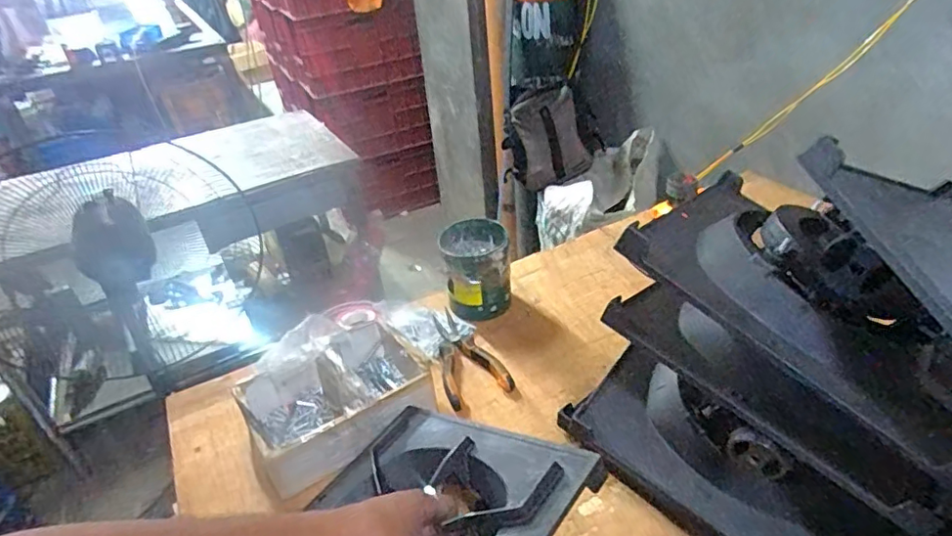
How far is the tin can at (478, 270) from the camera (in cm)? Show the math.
Edge pixels: (474, 218), (474, 322)
True span parallel to the image plane ≈ 17.2 cm
Span in pixels = 322 - 218 = 104 px
Focal length ≈ 560 px
Distance = focal length * true span / span in pixels = 560 * 17.2 / 104 = 92.6 cm
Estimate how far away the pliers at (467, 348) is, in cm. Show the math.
Edge pixels: (432, 315), (463, 402)
True span parallel to the image plane ≈ 13.9 cm
Span in pixels = sqrt((463 - 432)^2 + (402 - 315)^2) = 92 px
Distance = focal length * true span / span in pixels = 560 * 13.9 / 92 = 84.6 cm
